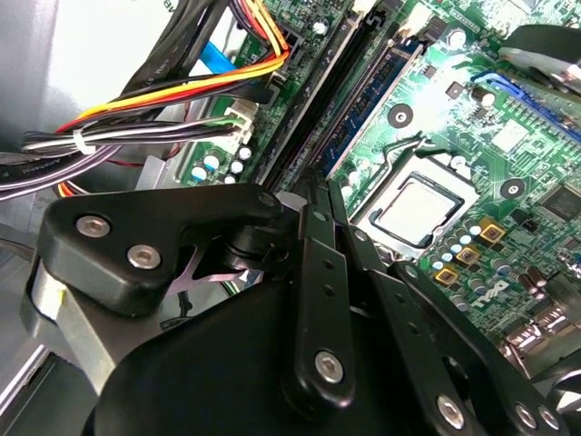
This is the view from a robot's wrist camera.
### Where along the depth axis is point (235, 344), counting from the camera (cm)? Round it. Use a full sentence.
The distance from the camera to point (235, 344) is 7 cm.

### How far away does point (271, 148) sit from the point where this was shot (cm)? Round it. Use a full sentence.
From the lens, point (271, 148) is about 17 cm away.

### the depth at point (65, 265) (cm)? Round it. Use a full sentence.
Point (65, 265) lies at roughly 7 cm from the camera.

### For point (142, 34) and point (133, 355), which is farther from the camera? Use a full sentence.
Of point (142, 34) and point (133, 355), the camera is farther from point (142, 34).

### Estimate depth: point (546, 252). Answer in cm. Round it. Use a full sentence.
The camera sees point (546, 252) at a depth of 21 cm.

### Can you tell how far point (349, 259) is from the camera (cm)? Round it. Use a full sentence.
The estimated depth of point (349, 259) from the camera is 12 cm.

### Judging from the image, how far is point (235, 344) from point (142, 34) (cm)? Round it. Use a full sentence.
The Euclidean distance from point (235, 344) to point (142, 34) measures 17 cm.

